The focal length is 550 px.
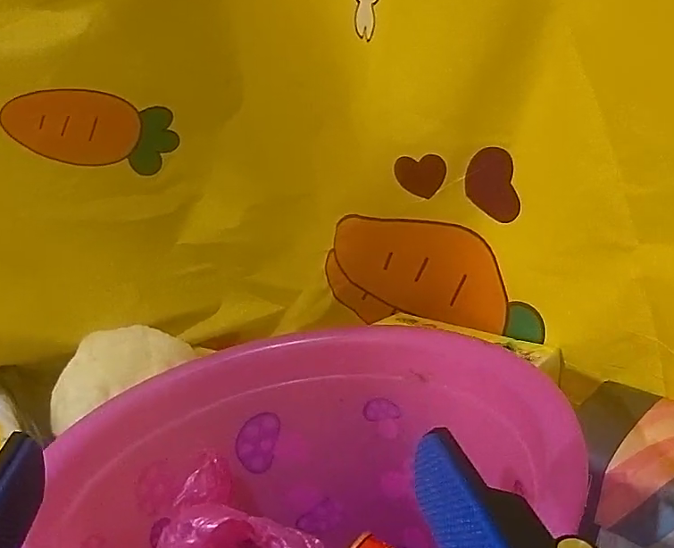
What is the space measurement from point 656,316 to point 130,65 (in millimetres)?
470

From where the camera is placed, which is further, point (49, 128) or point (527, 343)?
point (49, 128)

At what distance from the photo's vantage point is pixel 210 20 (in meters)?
0.47

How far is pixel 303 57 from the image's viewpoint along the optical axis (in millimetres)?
434

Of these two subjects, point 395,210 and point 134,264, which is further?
point 134,264

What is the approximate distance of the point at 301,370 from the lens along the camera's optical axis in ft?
1.05

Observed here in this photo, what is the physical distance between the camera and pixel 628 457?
0.25 m

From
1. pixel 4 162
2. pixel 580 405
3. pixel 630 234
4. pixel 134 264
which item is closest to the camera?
pixel 630 234

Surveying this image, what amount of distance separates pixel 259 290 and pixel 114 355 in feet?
0.64

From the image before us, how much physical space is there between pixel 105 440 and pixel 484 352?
0.650ft

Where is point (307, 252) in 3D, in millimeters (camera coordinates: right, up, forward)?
(-28, 21, 524)

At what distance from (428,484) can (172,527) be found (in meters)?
0.18

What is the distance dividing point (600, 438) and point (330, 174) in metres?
0.29

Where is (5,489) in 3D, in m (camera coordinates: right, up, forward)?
(-0.059, -0.039, 0.081)

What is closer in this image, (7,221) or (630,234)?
(630,234)

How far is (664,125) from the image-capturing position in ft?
0.81

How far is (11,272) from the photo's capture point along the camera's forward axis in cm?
44.1

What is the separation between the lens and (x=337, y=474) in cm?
33.1

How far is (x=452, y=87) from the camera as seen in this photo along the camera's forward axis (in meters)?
0.33

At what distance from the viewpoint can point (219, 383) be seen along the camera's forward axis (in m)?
0.31

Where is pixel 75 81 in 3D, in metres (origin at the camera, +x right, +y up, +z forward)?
(-0.234, 0.183, 0.447)

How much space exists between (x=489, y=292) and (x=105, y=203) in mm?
362

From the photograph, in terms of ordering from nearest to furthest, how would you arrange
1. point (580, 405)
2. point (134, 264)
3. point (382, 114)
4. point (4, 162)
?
1. point (580, 405)
2. point (382, 114)
3. point (4, 162)
4. point (134, 264)
